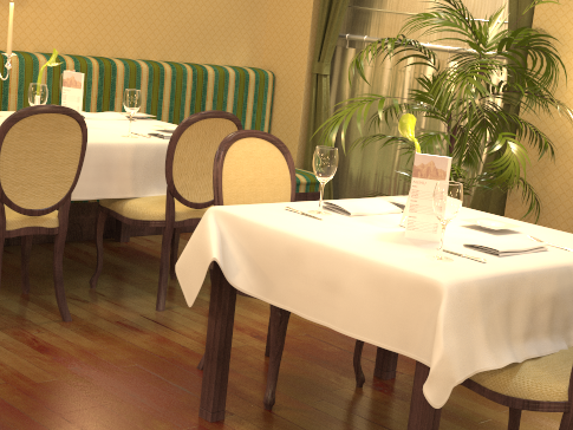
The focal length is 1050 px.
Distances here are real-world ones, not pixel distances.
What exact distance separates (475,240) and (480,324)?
55cm

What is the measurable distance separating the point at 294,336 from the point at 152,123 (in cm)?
170

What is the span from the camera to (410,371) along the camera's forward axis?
14.5 ft

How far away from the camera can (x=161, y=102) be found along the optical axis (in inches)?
282

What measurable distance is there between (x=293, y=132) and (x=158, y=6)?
1346 mm

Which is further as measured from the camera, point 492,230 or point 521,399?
point 492,230

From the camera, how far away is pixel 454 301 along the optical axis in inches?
111

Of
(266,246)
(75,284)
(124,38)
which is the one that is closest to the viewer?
(266,246)

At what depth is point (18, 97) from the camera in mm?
6415

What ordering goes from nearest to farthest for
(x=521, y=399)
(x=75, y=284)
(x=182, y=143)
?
(x=521, y=399)
(x=182, y=143)
(x=75, y=284)

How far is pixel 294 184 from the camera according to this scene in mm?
4295

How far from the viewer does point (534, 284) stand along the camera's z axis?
10.2 feet

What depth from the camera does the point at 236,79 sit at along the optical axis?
757 centimetres

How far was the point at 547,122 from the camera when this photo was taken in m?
6.16

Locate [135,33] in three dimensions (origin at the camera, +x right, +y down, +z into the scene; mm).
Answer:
(-1018, -1223, 7117)

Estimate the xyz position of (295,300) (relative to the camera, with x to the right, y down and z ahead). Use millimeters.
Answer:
(30, 264, 3225)

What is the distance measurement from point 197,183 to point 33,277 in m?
1.02

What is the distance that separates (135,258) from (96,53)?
1.72 m

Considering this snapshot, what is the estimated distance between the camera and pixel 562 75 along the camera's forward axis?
239 inches

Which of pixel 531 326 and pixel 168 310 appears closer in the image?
pixel 531 326

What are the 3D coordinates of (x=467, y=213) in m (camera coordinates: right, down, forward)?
(0.69, -0.01, 3.95)

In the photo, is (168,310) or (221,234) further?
(168,310)

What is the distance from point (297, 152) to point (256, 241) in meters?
4.42
